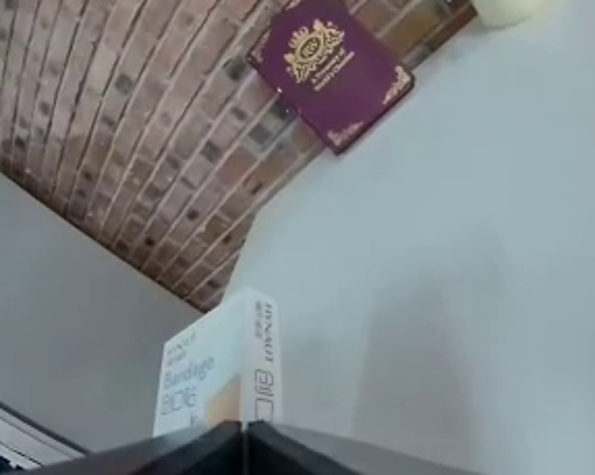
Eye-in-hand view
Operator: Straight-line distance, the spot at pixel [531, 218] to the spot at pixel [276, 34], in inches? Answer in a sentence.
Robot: The segment joining the spot at pixel [531, 218] and the spot at pixel [276, 34] has a length of 17.3 inches.
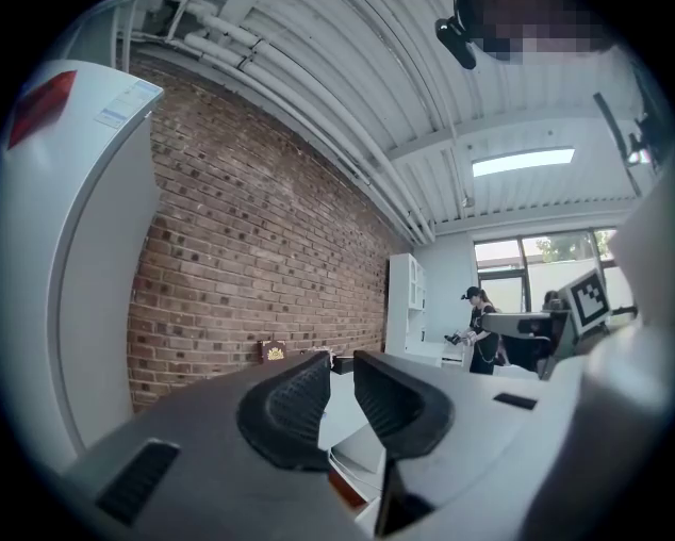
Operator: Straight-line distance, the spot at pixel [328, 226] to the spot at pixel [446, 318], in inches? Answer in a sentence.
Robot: The segment joining the spot at pixel [328, 226] and the spot at pixel [446, 318] has a length of 98.5 inches.
